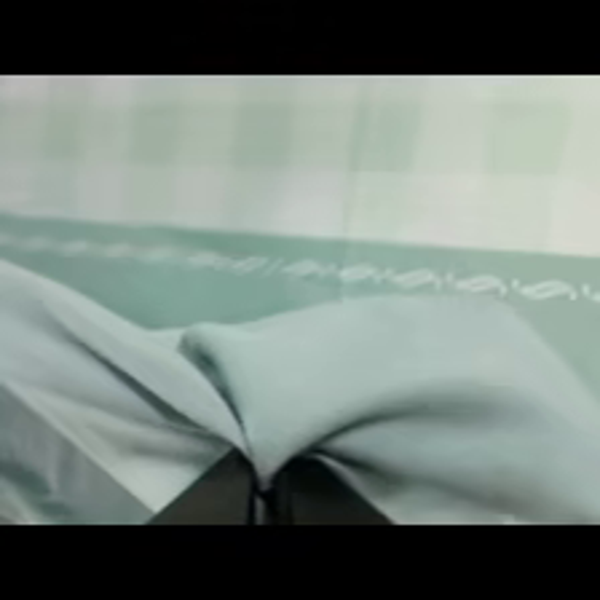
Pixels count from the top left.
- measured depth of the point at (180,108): 0.427 meters
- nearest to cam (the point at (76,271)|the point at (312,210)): The point at (312,210)
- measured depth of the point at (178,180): 0.430 meters
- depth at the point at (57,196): 0.467 meters
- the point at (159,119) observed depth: 0.433 meters
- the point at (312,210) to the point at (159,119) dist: 0.132 meters
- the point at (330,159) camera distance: 0.392 meters
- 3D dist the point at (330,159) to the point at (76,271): 0.208 meters
